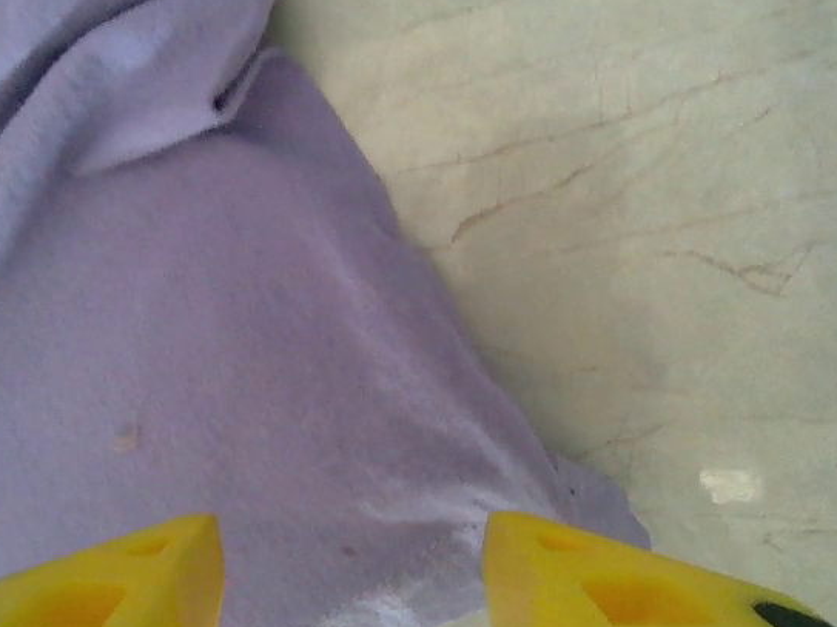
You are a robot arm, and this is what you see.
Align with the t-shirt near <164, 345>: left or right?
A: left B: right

A: left

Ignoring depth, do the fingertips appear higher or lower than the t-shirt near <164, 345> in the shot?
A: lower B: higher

A: lower

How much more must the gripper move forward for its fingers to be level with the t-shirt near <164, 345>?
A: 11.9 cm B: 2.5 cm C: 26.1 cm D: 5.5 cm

D: 5.5 cm

